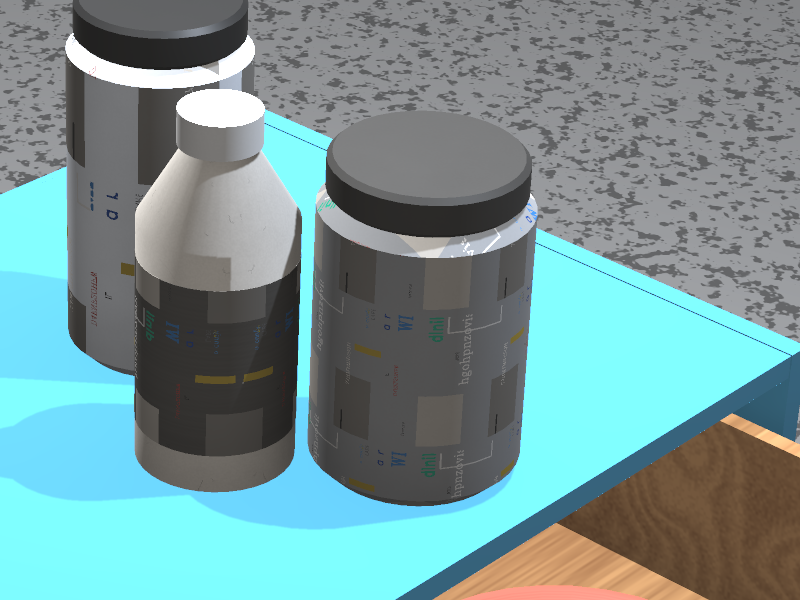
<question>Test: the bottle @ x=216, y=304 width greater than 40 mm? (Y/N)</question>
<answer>Y</answer>
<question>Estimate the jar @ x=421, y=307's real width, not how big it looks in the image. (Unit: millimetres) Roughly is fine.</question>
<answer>about 76 mm</answer>
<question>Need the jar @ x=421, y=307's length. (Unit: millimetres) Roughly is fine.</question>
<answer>about 138 mm</answer>
